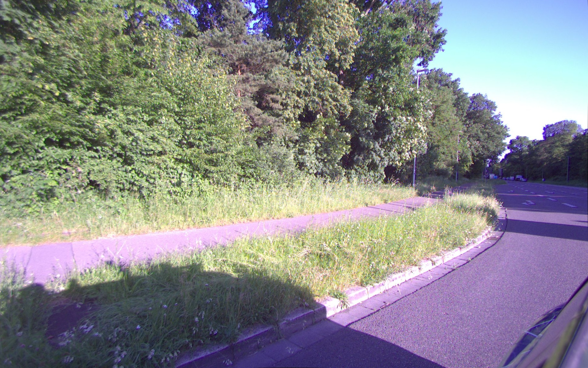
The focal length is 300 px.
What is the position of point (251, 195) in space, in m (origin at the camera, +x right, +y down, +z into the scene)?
(-1.30, 0.49, 10.12)

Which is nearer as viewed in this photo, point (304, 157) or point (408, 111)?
point (304, 157)

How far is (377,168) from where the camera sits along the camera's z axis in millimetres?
18584

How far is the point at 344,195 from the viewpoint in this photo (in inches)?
512

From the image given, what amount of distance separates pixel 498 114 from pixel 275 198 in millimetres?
71820

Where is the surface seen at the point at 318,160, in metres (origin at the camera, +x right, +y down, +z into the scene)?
(1.43, -0.93, 15.10)

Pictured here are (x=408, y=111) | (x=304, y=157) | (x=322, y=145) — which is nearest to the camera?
(x=304, y=157)

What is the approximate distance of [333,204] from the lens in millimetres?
11445

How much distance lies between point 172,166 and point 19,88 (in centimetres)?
366

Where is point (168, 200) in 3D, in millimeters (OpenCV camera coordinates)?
(-3208, 499, 8054)

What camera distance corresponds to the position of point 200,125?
9555 mm

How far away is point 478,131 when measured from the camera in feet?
211

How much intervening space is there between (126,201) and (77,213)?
104 cm

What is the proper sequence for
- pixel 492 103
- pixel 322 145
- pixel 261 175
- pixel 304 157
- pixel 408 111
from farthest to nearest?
1. pixel 492 103
2. pixel 408 111
3. pixel 322 145
4. pixel 304 157
5. pixel 261 175

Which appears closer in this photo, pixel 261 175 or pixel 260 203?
pixel 260 203

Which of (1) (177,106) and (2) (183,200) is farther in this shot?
(1) (177,106)

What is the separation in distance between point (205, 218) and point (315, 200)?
508cm

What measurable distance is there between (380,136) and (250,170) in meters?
9.92

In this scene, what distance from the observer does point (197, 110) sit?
9.44 m

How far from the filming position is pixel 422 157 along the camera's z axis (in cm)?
2448

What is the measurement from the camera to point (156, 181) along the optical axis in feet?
26.0

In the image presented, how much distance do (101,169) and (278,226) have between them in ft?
14.6

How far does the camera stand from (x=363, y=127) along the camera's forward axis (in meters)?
17.6
